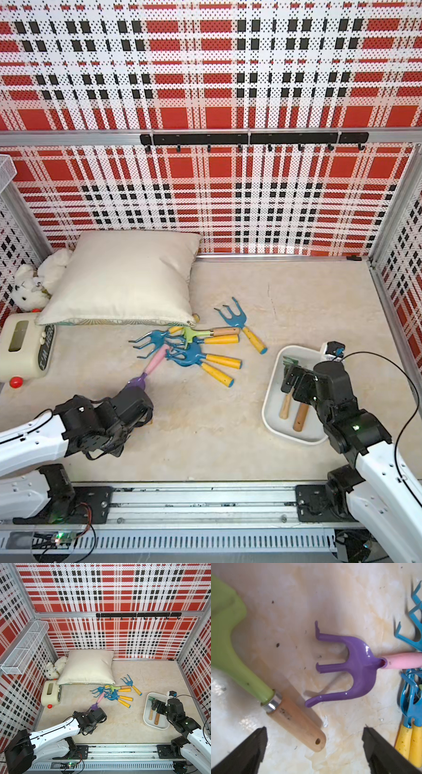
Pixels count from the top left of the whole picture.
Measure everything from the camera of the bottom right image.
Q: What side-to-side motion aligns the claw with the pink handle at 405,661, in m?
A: About 0.14 metres right, I think.
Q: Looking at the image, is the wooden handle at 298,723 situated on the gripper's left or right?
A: For the wooden handle at 298,723, it's left.
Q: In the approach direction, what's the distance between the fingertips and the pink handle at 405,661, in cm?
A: About 10 centimetres along the axis.
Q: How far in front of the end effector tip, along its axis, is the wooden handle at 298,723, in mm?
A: 19 millimetres more.
